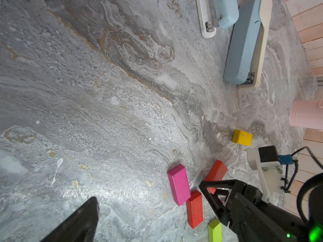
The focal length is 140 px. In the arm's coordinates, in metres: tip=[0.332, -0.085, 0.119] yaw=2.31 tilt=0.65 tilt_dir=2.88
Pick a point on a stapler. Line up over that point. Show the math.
Stapler: pixel (246, 45)
Going straight down, the gripper lands at: (123, 155)
Offset right in the image ≈ 0.204 m
Offset up in the image ≈ 0.155 m
Image right, in the arm's axes = (cos(yaw), sin(yaw)) = (cos(2.31), sin(2.31)) = (-0.674, 0.739)
Image up, in the arm's axes = (-sin(yaw), cos(yaw)) = (-0.739, -0.674)
Move = offset right * image right + offset up * image up = 0.204 * (-0.674, 0.739) + 0.155 * (-0.739, -0.674) = (-0.252, 0.046) m
Goal = tip + move = (0.332, -0.085) + (-0.252, 0.046) = (0.080, -0.039) m
Length of the move = sqrt((-0.252)^2 + 0.046^2) = 0.256 m
Lined up before the move (within 0.02 m)? 0.256 >= 0.02, so no
